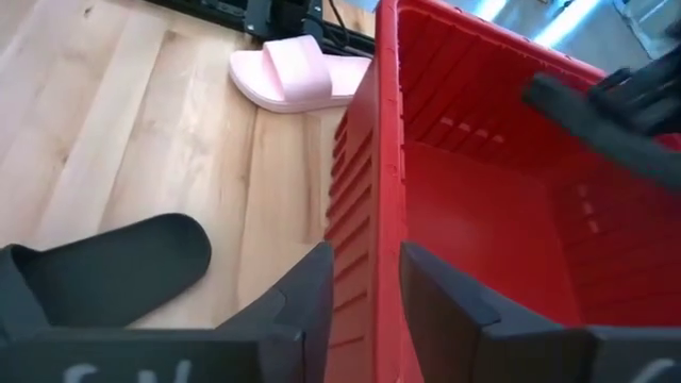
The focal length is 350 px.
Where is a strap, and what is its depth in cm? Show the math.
Pixel: (292, 54)
Endpoints: (292, 38), (303, 100)
Apparent span = √((303 − 292)² + (100 − 38)²) = 63 px
Physical span ≈ 9.0 cm
Distance = focal length × physical span ÷ apparent span = 350 × 9.0 ÷ 63 = 50.0 cm
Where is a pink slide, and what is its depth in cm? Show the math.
Pixel: (294, 79)
Endpoints: (295, 38), (306, 110)
Apparent span = √((306 − 295)² + (110 − 38)²) = 73 px
Physical span ≈ 10.2 cm
Distance = focal length × physical span ÷ apparent span = 350 × 10.2 ÷ 73 = 48.9 cm
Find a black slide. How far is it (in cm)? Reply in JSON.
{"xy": [90, 283], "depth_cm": 29.3}
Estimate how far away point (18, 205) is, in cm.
31.7
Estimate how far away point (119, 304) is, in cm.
29.7
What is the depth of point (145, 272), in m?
0.315
